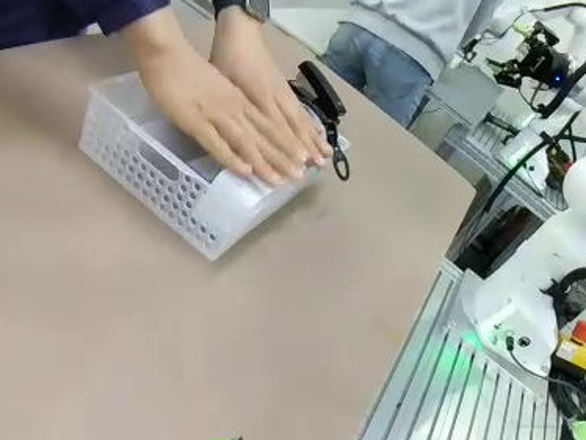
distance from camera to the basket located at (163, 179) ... 54 centimeters
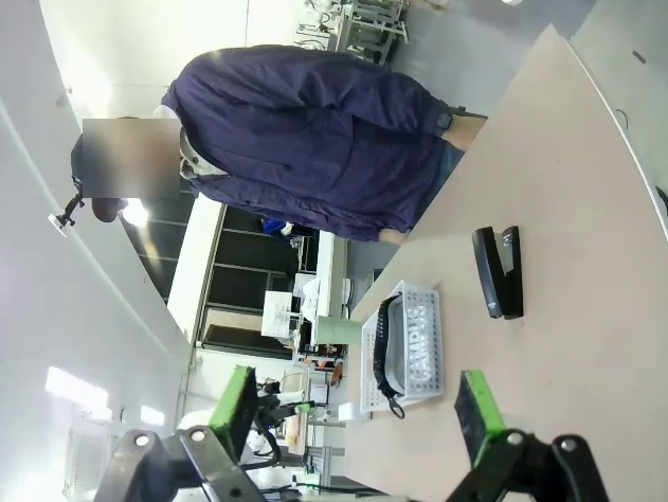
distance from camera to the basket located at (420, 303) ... 69 centimeters
